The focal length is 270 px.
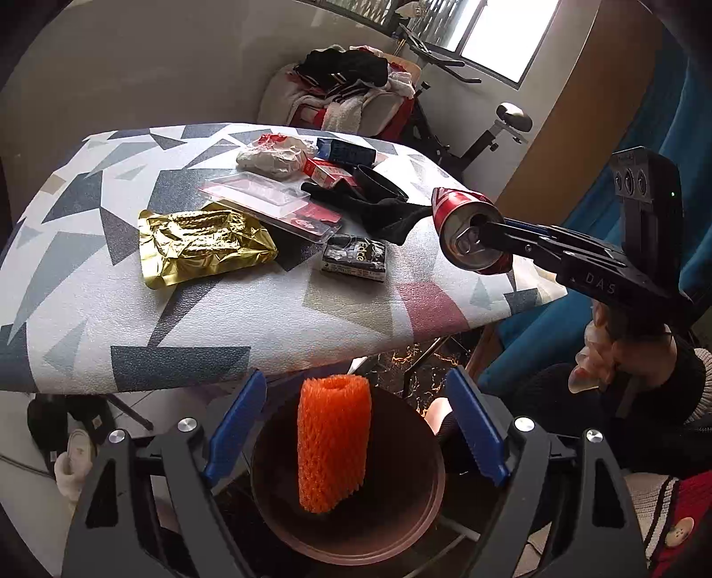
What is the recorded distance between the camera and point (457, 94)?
126.5 cm

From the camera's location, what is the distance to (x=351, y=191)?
335 mm

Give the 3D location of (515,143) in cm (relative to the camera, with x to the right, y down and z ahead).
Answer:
(84.1, -79.7, 108.9)

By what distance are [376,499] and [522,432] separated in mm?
423

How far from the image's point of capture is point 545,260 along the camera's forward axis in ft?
0.46

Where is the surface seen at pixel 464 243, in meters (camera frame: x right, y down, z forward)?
(0.082, -0.038, 0.189)

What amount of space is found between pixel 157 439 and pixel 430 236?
39.3cm

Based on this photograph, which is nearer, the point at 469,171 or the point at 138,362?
the point at 138,362

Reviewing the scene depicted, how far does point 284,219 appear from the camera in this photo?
25.6 cm

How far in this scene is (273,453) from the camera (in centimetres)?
29.5

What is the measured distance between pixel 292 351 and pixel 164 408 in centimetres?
56.7

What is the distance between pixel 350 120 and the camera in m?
0.91

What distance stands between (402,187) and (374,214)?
0.649ft

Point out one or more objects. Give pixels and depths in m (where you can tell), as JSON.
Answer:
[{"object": "exercise bike", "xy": [490, 138], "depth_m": 1.118}, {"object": "gold foil pouch", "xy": [200, 244], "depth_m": 0.216}, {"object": "clear plastic pack", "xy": [272, 200]}, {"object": "patterned table", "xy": [134, 311], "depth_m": 0.174}, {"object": "black glove", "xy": [378, 209], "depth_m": 0.321}, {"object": "red-white carton", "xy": [327, 171], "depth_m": 0.363}]

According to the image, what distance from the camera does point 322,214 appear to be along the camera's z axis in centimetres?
31.2

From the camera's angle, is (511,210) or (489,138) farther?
(489,138)

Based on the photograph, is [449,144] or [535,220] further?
[449,144]

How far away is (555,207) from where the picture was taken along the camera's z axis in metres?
0.84
